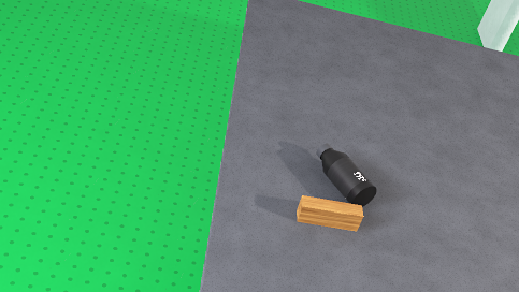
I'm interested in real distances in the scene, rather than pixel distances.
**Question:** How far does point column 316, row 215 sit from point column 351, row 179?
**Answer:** 10 centimetres.

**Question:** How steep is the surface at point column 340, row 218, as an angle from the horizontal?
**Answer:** 89 deg.

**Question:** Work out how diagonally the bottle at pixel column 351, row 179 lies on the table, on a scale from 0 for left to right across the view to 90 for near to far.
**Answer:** 59 deg.

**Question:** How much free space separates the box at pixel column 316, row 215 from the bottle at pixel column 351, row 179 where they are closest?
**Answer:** 2 centimetres.

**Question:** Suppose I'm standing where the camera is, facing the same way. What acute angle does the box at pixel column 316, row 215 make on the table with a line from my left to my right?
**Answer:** 1 deg.

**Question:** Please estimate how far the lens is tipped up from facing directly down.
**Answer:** 52 deg.

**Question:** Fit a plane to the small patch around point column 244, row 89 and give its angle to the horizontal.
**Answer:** 0 deg.

